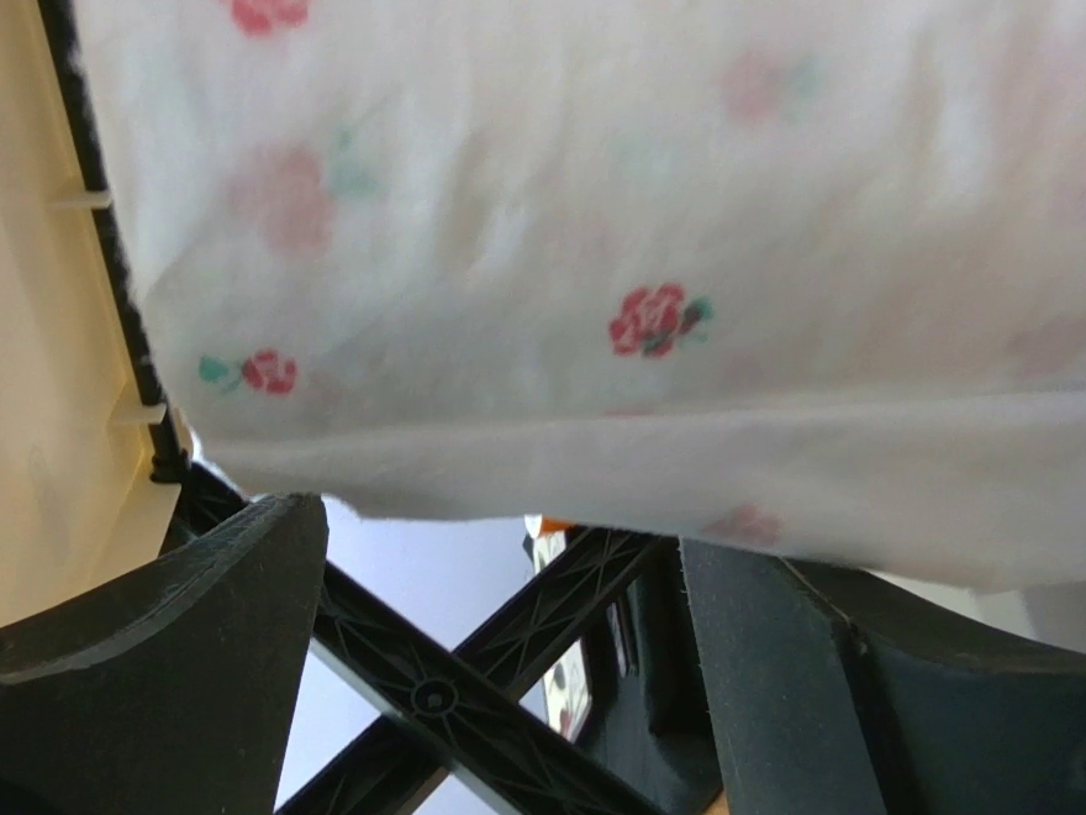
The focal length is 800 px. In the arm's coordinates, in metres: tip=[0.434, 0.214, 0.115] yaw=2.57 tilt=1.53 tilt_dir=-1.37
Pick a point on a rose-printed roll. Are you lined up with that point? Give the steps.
Rose-printed roll: pixel (686, 252)
Going straight down, the gripper lands at: (498, 506)
Error right in the image: about 0.069 m
Error up in the image: about 0.039 m
Image right, in the arm's axes = (cos(yaw), sin(yaw)) = (cos(2.57), sin(2.57)) = (-0.841, 0.541)
Image up, in the arm's axes = (-sin(yaw), cos(yaw)) = (-0.541, -0.841)
Move = error right * image right + error up * image up = 0.069 * (-0.841, 0.541) + 0.039 * (-0.541, -0.841) = (-0.079, 0.005) m
Target = tip + move = (0.434, 0.214) + (-0.079, 0.005) = (0.355, 0.219) m
Distance to move = sqrt((-0.079)^2 + 0.005^2) = 0.079 m
Lined up (within 0.02 m)? 0.079 >= 0.02, so no
